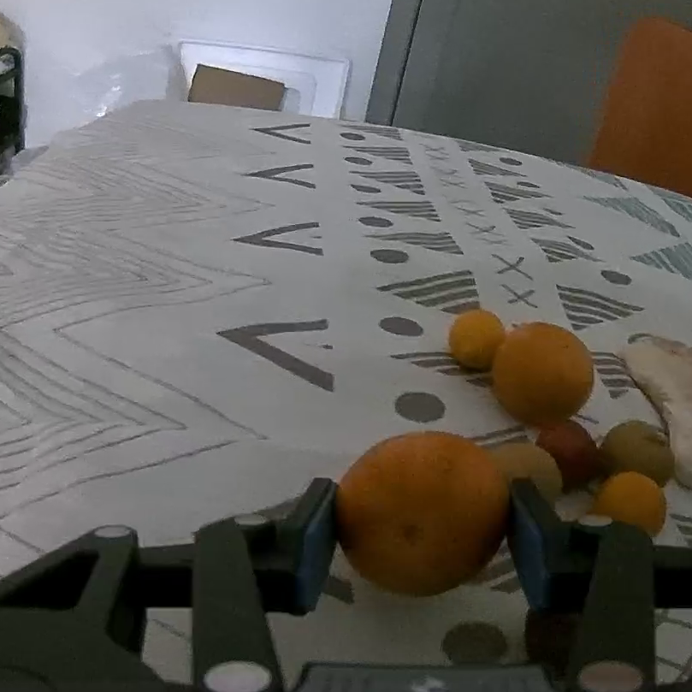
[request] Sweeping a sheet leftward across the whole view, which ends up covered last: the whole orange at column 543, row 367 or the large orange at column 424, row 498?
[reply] The large orange.
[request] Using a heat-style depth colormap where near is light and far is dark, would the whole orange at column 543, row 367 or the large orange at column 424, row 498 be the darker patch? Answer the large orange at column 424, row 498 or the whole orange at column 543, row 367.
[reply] The whole orange.
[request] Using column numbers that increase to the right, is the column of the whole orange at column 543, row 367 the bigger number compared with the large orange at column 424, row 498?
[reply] Yes.
